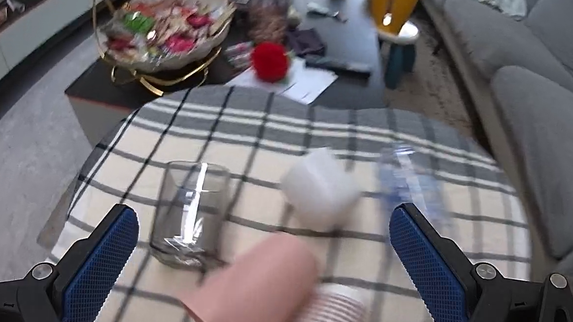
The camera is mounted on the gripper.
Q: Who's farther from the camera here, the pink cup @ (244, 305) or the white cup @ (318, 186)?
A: the white cup
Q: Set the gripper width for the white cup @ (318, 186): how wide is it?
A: 6.1 cm
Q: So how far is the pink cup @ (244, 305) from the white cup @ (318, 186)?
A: 12.9 cm
